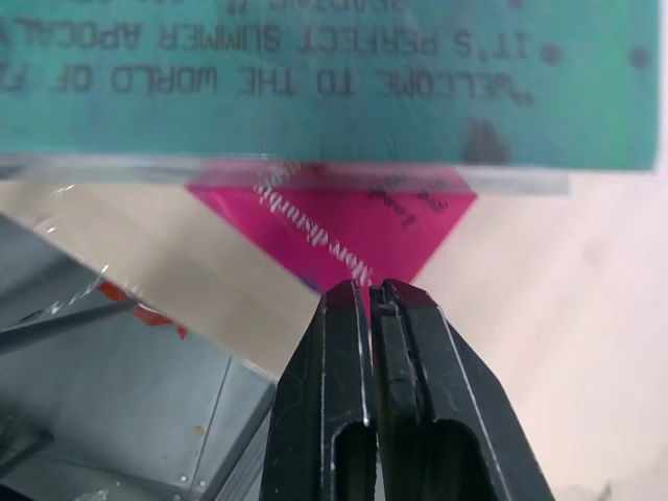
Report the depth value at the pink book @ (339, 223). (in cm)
Around 11.5 centimeters.
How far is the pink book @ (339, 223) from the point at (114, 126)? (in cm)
Roughly 6.0 centimeters in a straight line.
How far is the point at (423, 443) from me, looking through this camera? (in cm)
The camera is 6.0 centimeters from the point at (423, 443).
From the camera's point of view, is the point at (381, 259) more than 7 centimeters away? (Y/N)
Y
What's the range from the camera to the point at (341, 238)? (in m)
About 0.115 meters.
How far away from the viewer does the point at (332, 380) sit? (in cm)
Its depth is about 6.3 centimeters.
